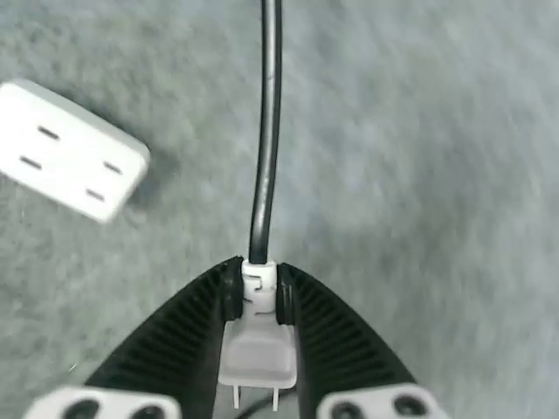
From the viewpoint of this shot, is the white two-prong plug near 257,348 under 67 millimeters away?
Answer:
No.
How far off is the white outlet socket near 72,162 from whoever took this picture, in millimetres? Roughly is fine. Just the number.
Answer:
144
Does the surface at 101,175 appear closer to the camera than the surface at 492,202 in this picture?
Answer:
Yes.
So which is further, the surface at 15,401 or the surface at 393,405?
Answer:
surface at 15,401
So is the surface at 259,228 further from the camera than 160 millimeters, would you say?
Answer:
No.
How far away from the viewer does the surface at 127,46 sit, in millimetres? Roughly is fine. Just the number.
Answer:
152
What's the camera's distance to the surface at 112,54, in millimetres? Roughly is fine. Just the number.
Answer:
152
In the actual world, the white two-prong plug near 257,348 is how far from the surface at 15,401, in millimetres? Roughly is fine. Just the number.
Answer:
144
